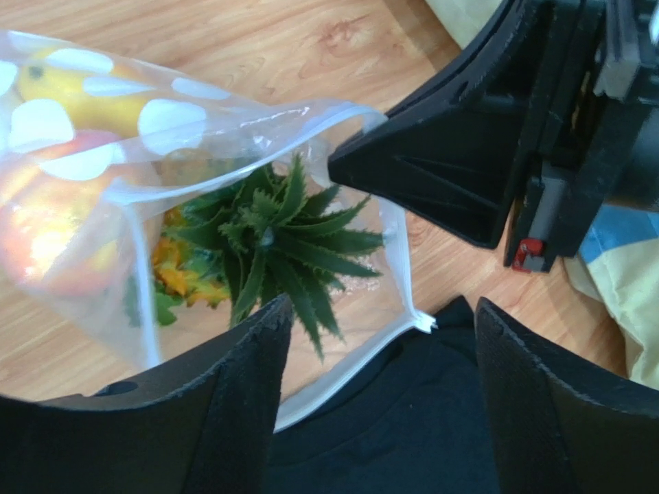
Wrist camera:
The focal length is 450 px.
Question: Robot, is the bag located at (108, 170) under 6.7 inches from your finger tips?
Answer: yep

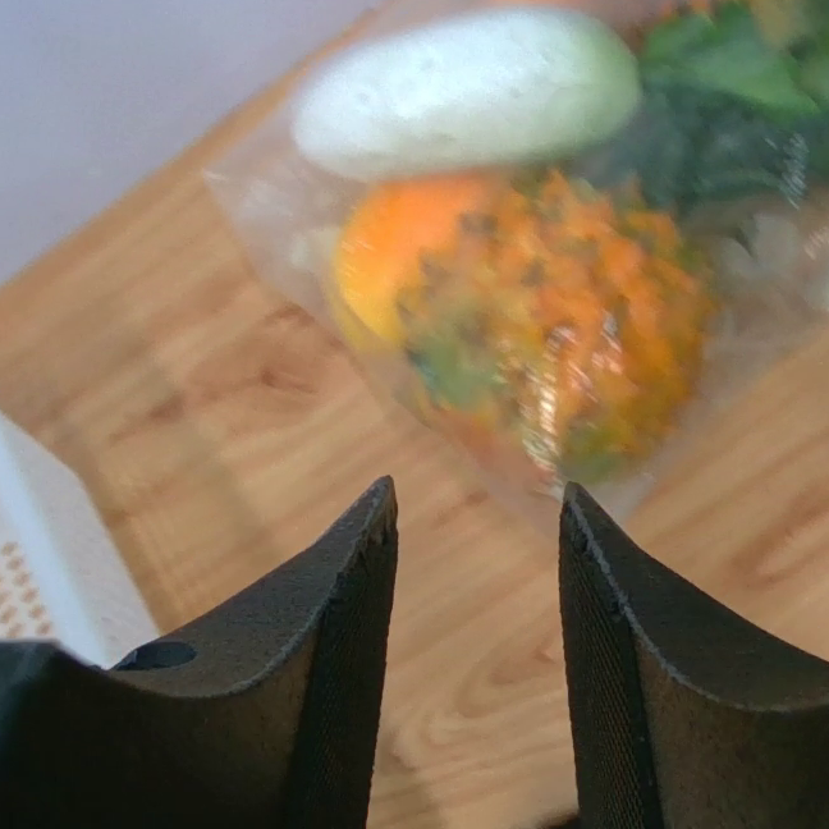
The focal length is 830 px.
Question: Robot, is the bag located at (598, 177) under 3 inches from your finger tips?
Answer: nope

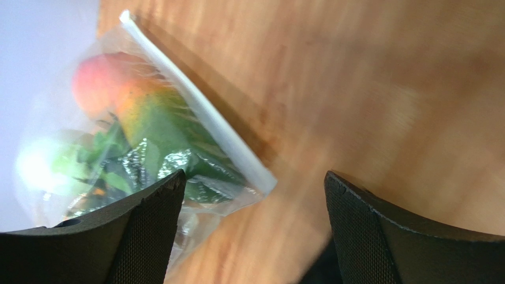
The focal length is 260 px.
Question: Robot, is the bag located at (127, 125) under 9 inches from your finger tips?
Answer: yep

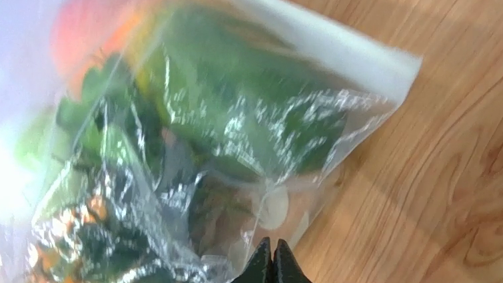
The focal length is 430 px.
Question: Robot, is the bag located at (191, 98) under 5 inches from your finger tips?
Answer: yep

